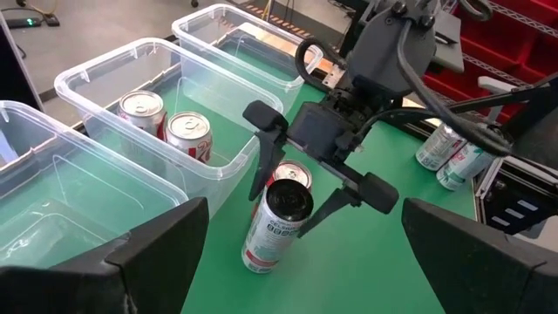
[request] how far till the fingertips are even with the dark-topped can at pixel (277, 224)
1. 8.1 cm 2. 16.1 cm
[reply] 2
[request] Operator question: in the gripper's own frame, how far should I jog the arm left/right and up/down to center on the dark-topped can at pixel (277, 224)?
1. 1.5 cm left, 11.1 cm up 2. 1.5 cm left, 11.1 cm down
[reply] 2
